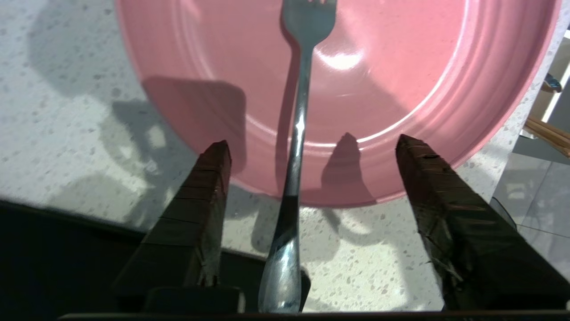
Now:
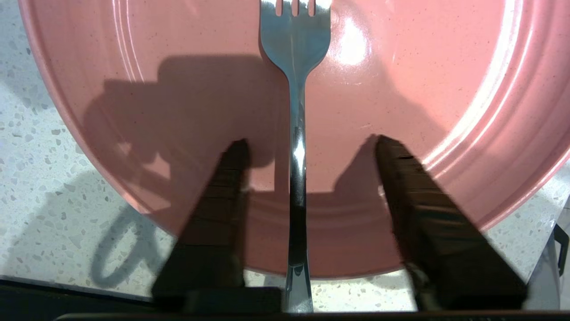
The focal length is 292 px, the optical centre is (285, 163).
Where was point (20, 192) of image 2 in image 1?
[57, 127]
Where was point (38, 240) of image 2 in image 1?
[66, 172]
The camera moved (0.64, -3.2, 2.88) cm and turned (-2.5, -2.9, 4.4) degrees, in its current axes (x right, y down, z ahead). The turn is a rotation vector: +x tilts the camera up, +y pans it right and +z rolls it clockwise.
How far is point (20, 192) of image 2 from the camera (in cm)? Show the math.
Same point in image 1: (57, 127)
Lens distortion: small
Without the rotation = (57, 127) rotated by (2.5, 2.9, -4.4) degrees = (76, 132)
Parallax in y = 132 − 192 = -60 px
Pixels from centre = 132 − 163 = -31 px
Depth = (focal length × move down − pixels from centre × move ahead) ÷ parallax = (292 × (-3.2) − (-31) × 2.88) ÷ (-60) = (-934.4 − (-89.28)) ÷ (-60) = -845.12 ÷ (-60) = 14.1 cm
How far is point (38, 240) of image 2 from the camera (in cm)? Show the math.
Same point in image 1: (66, 172)
Lens distortion: small
Without the rotation = (66, 172) rotated by (2.5, 2.9, -4.4) degrees = (89, 175)
Parallax in y = 175 − 240 = -65 px
Pixels from centre = 175 − 163 = 12 px
Depth = (focal length × move down − pixels from centre × move ahead) ÷ parallax = (292 × (-3.2) − 12 × 2.88) ÷ (-65) = (-934.4 − 34.56) ÷ (-65) = -968.96 ÷ (-65) = 14.9 cm
